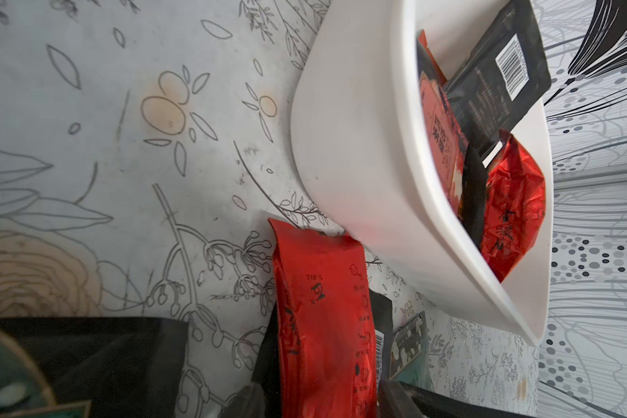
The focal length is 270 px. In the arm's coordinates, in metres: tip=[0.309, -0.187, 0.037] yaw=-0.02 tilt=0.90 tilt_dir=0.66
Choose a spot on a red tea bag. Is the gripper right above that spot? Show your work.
Red tea bag: pixel (323, 323)
Going straight down, the gripper lands at: (314, 393)
Offset right in the picture ≈ 0.007 m
Offset up in the picture ≈ 0.021 m
Picture right, in the arm's axes = (cos(yaw), sin(yaw)) = (cos(-0.02), sin(-0.02)) = (1.000, -0.020)
Picture up, in the arm's axes = (-sin(yaw), cos(yaw)) = (0.020, 1.000)
Move = offset right × picture right + offset up × picture up = 0.007 × (1.000, -0.020) + 0.021 × (0.020, 1.000) = (0.007, 0.021) m
Goal = tip + move = (0.309, -0.187) + (0.007, 0.021) = (0.316, -0.166) m
Length of the move = √(0.007² + 0.021²) = 0.022 m
Lined up (within 0.02 m)? 0.022 ≥ 0.02, so no
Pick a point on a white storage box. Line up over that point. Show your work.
White storage box: pixel (343, 145)
Going straight down, the gripper lands at: (314, 393)
Offset right in the picture ≈ -0.001 m
Offset up in the picture ≈ 0.080 m
Picture right, in the arm's axes = (cos(yaw), sin(yaw)) = (cos(-0.02), sin(-0.02)) = (1.000, -0.020)
Picture up, in the arm's axes = (-sin(yaw), cos(yaw)) = (0.020, 1.000)
Move = offset right × picture right + offset up × picture up = -0.001 × (1.000, -0.020) + 0.080 × (0.020, 1.000) = (0.001, 0.080) m
Goal = tip + move = (0.309, -0.187) + (0.001, 0.080) = (0.310, -0.107) m
Length of the move = √(0.001² + 0.080²) = 0.080 m
Lined up before the move (within 0.02 m)? 0.080 ≥ 0.02, so no
